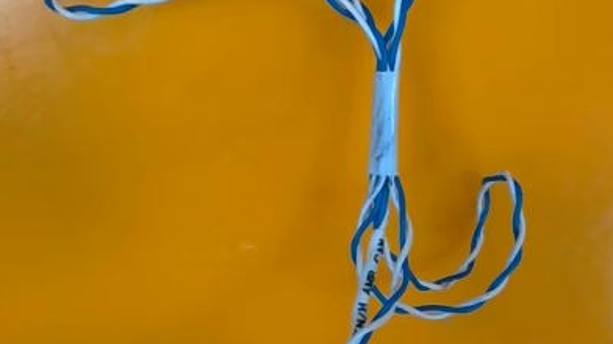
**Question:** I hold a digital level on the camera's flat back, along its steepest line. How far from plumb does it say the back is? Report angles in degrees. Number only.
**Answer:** 69

